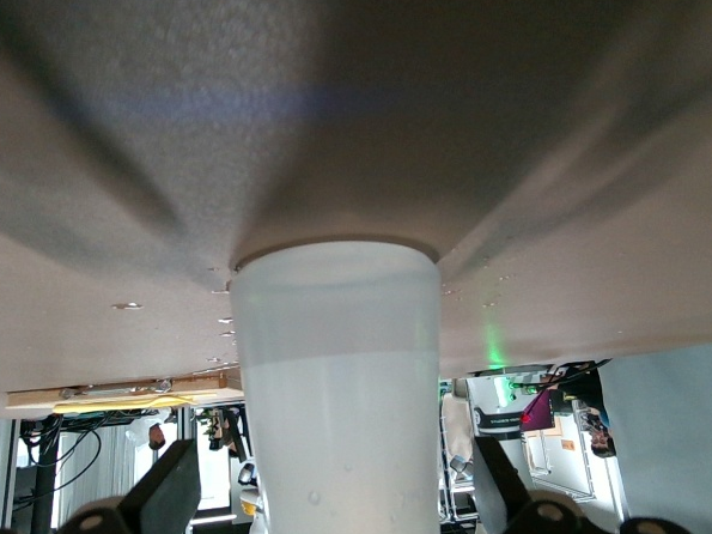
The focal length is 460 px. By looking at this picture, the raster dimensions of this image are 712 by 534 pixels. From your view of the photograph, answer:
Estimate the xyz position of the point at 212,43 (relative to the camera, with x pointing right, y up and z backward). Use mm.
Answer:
(-18, 28, -58)

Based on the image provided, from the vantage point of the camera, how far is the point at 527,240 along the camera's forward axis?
0.149m

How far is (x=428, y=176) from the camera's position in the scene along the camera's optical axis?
9.9 cm

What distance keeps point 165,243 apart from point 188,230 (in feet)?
0.040

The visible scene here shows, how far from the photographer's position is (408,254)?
14.2cm

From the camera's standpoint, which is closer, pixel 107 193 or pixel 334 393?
pixel 107 193

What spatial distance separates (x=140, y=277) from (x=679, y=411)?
75.91 inches

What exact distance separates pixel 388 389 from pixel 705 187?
10.0 centimetres

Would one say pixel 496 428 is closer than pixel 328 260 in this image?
No

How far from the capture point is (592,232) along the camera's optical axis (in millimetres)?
148

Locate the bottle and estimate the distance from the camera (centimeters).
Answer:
[335, 369], 12.9 centimeters

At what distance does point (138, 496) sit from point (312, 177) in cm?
9.1

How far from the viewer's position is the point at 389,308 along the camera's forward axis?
13.5 cm

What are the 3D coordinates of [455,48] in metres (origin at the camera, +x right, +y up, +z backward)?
(0.013, 0.030, -0.063)

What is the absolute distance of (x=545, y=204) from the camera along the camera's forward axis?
12.0 cm

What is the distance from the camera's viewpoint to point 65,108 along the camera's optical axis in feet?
0.222

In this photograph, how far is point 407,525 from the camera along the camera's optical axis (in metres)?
0.128
